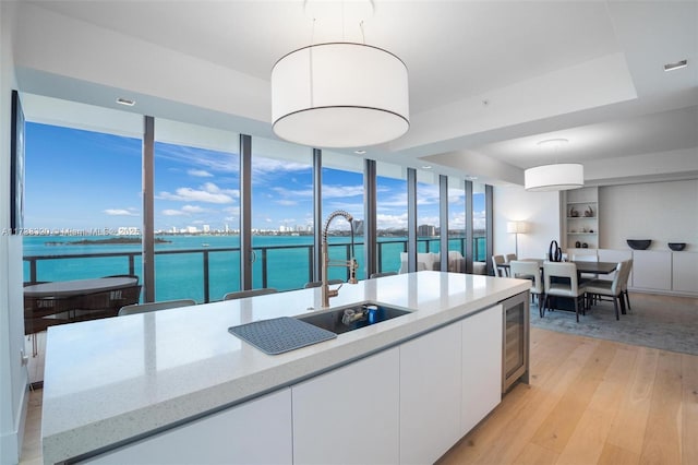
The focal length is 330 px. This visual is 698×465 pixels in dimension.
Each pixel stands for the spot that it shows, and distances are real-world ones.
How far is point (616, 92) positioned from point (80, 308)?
16.0 ft

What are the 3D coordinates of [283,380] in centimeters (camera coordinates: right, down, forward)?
(-22, 48, 108)

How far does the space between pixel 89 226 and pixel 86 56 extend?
1.54 metres

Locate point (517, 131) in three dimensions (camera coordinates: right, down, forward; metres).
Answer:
(1.80, -1.08, 3.52)

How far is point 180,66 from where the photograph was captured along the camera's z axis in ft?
8.67

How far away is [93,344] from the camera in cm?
127

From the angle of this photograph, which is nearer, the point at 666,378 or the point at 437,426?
the point at 437,426

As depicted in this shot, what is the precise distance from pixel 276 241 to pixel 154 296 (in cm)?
174

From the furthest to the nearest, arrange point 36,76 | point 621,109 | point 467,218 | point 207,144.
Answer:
point 467,218 > point 207,144 > point 621,109 > point 36,76

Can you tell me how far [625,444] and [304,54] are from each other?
292 cm

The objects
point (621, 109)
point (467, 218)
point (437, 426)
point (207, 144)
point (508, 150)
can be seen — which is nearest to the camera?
point (437, 426)

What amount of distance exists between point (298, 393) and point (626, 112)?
12.1ft

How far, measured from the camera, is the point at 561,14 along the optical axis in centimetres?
215

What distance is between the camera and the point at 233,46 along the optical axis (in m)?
2.54

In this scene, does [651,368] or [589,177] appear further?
[589,177]

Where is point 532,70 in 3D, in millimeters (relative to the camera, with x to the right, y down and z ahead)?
(1636, -1442, 2938)

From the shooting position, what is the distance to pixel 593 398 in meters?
2.59

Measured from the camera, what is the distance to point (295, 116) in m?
1.82

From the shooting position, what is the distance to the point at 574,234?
7.89 m

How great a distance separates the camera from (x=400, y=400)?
1.54 metres

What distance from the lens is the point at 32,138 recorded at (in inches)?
112

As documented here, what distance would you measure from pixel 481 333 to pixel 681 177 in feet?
24.1

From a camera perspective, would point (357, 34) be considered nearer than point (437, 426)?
No
